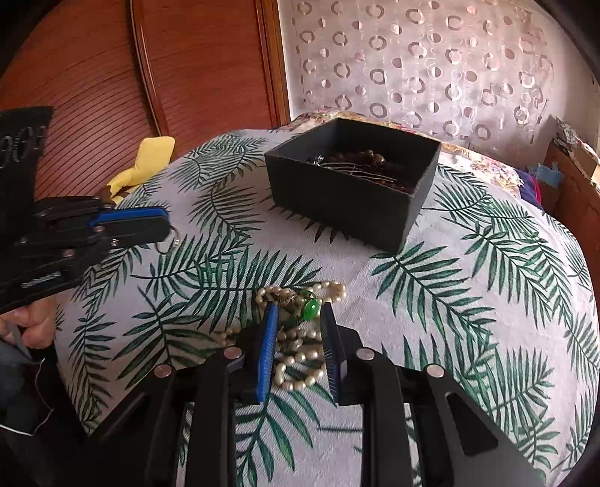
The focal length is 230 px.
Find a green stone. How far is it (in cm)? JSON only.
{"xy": [311, 308], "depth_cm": 13.6}
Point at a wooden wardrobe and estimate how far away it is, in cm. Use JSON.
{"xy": [215, 68], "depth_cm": 75.0}
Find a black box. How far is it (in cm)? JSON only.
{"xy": [375, 214], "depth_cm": 15.4}
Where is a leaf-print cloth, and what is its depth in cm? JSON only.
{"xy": [486, 293], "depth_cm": 13.5}
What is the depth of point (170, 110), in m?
0.69
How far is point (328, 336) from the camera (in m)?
0.09
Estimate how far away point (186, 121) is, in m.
0.78
